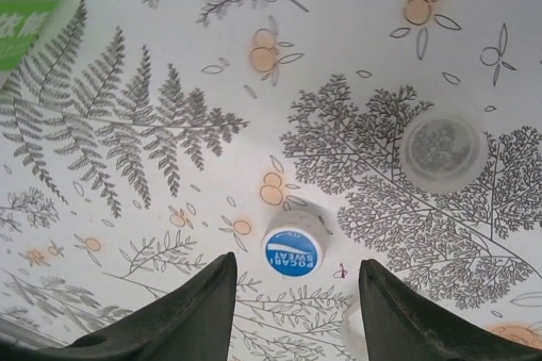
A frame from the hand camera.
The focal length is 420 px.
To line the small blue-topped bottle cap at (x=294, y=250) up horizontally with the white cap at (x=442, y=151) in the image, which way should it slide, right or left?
right
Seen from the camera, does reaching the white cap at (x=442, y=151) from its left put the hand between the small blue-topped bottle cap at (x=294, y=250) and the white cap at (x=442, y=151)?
yes
